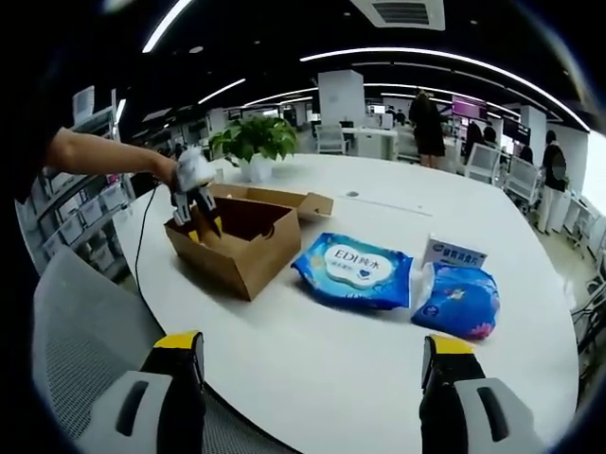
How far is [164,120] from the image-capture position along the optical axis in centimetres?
388.1

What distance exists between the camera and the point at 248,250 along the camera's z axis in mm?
272

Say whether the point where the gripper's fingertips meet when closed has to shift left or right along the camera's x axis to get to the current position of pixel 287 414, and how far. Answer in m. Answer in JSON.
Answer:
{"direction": "left", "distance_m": 0.038}

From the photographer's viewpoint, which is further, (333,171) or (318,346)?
(333,171)

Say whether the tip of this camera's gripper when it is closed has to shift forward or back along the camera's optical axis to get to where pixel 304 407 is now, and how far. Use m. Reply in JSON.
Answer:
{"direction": "forward", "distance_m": 0.038}

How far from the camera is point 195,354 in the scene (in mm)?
76

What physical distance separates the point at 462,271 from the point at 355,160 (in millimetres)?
958

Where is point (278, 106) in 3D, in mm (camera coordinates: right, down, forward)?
(-1017, -4180, 5040)

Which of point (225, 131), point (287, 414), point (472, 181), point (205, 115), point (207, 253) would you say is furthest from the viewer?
point (205, 115)

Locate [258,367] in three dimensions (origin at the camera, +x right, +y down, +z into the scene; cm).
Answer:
(-6.7, 15.5, 20.9)

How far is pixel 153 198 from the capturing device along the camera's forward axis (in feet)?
3.17

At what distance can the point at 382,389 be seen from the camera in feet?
0.57

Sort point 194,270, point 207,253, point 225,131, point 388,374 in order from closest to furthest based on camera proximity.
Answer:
point 388,374 → point 207,253 → point 194,270 → point 225,131

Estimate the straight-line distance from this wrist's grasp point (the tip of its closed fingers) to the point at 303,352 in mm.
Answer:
130

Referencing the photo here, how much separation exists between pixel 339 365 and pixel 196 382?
7.36 inches

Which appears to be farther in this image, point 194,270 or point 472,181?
point 472,181

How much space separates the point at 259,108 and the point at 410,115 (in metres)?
4.79

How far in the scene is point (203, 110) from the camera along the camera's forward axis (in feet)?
14.73

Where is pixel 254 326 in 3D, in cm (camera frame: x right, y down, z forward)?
(-8.3, 12.0, 26.2)

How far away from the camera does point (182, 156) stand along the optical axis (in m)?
0.28

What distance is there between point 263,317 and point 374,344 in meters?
0.16

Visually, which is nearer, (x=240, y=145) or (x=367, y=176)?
(x=240, y=145)

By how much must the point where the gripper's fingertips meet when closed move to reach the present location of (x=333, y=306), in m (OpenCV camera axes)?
(0.020, 0.039, 0.156)

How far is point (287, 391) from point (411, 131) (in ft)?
10.89

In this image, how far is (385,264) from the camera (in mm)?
299

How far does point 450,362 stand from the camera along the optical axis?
2.50 inches

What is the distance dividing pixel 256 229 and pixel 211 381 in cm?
31.8
